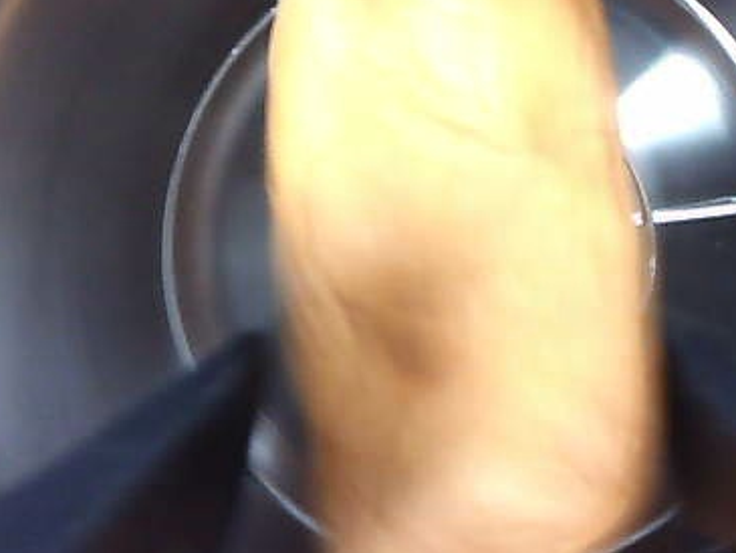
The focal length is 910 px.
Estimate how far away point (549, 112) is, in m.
0.107
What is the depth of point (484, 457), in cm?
10.3
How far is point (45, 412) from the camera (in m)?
0.130
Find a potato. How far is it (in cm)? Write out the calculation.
Position in the image: (462, 255)
Edge pixels: (278, 279), (640, 233)
Size in pixels = sqrt((640 - 278)^2 + (279 - 233)^2) = 365 px
Actual size ≈ 4.3 cm
Depth = focal length * actual size / size in pixels = 910 * 4.3 / 365 = 10.7 cm
